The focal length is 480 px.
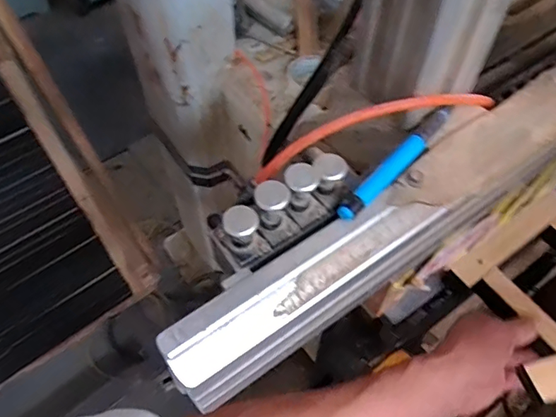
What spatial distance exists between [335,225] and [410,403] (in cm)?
21.3

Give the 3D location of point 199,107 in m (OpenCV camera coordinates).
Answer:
(-0.153, -0.196, 0.937)

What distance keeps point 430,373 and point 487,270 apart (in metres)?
0.15

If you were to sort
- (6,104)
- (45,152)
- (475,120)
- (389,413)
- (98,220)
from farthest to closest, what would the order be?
(98,220) > (45,152) > (6,104) > (389,413) > (475,120)

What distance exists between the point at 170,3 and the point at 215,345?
2.000ft

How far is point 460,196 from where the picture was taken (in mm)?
295

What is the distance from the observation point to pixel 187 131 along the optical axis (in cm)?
101.4

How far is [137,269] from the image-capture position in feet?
2.64

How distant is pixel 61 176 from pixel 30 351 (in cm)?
38.1

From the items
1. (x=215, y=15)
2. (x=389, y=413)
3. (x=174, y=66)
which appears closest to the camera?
(x=389, y=413)

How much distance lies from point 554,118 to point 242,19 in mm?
669

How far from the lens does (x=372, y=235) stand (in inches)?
11.14

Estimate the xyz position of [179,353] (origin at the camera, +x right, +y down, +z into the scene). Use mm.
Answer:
(-49, 72, 242)

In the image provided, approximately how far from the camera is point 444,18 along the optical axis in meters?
0.25

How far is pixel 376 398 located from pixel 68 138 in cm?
40.9

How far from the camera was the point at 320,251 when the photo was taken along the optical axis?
0.891 feet

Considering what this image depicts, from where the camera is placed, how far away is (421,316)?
0.53m

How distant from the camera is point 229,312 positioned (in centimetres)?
25.2

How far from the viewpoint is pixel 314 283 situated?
26.8 cm

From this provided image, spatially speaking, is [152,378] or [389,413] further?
[152,378]

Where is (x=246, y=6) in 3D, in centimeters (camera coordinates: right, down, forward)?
(-6.0, -38.9, 92.4)

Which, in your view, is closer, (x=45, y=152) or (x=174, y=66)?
(x=45, y=152)

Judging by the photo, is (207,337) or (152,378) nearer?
(207,337)
